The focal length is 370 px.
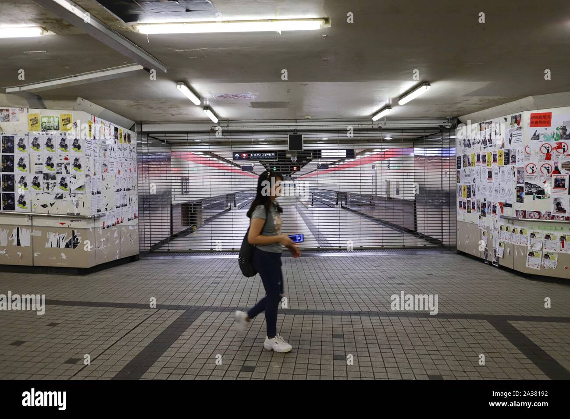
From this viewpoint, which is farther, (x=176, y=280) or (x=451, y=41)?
(x=176, y=280)

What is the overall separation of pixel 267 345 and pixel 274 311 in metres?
0.35

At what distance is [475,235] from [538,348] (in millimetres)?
4442

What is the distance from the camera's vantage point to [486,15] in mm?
3500

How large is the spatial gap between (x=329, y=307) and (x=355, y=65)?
3156mm

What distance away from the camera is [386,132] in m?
9.08

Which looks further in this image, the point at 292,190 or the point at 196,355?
the point at 292,190

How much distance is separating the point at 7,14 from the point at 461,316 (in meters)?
5.57

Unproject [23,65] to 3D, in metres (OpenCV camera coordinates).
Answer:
(-3.34, -1.84, 4.74)

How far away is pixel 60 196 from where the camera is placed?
6387 mm

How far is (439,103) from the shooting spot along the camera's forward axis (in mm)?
6973

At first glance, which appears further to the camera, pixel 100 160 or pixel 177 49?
pixel 100 160

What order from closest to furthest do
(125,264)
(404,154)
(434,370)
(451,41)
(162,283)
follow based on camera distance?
1. (434,370)
2. (451,41)
3. (162,283)
4. (125,264)
5. (404,154)

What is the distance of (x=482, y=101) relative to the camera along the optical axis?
6.79 metres

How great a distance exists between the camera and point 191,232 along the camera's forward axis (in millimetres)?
8914

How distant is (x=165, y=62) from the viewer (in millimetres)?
4695

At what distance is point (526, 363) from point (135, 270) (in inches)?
245

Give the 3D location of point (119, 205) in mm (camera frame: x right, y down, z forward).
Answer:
(-3314, -83, 7410)

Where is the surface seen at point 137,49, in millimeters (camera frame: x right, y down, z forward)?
(-1687, -1827, 4242)

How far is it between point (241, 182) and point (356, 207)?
45.3ft

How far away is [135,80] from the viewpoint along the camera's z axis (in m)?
5.34

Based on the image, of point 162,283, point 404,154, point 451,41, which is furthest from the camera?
point 404,154

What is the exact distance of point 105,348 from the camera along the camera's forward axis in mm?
3445
